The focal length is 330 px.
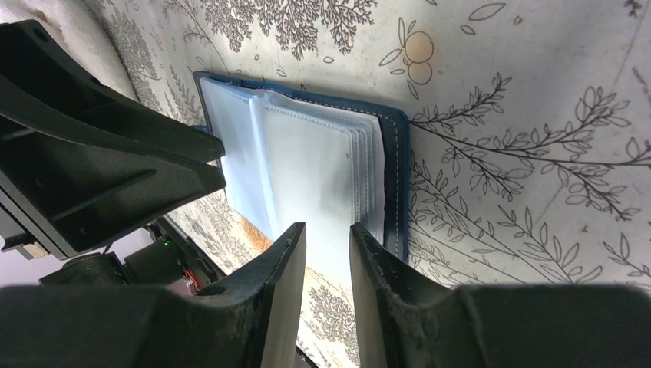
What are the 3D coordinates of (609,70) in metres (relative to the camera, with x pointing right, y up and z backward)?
(0.064, 0.027, -0.075)

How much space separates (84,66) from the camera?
0.989 feet

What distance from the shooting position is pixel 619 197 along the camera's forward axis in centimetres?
8.4

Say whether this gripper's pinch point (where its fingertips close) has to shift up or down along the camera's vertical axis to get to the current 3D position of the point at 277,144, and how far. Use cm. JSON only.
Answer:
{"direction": "up", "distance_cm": 4.0}

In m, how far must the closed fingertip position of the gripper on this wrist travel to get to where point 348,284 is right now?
0.045

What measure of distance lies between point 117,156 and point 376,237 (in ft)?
0.424

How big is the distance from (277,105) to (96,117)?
4.48 inches

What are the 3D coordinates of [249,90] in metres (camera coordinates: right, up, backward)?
(-0.041, 0.051, -0.172)

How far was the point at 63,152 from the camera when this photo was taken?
15.1 cm

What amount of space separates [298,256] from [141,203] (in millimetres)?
105

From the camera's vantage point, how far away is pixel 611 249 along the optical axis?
9.0 cm

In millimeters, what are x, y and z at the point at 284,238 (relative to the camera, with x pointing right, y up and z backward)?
(-16, -18, -117)

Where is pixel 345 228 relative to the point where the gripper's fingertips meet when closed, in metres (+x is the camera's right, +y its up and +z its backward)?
(0.009, -0.001, -0.006)

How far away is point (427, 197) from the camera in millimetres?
127

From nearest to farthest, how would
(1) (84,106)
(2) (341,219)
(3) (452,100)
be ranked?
1. (3) (452,100)
2. (2) (341,219)
3. (1) (84,106)

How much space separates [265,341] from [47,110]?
149mm

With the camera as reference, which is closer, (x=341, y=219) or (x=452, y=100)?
(x=452, y=100)

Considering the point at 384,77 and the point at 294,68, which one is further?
the point at 294,68

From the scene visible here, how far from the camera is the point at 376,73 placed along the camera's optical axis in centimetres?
12.0

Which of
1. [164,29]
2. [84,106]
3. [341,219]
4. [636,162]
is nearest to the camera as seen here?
[636,162]

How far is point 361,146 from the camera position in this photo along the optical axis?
128mm

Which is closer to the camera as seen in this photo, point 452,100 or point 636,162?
point 636,162

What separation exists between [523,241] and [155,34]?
0.864 ft

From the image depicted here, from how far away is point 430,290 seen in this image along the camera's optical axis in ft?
0.238

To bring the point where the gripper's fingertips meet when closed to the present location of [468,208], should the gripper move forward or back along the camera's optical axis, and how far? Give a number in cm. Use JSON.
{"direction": "back", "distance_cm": 3.3}

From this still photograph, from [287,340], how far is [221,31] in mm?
160

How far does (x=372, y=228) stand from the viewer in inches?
5.67
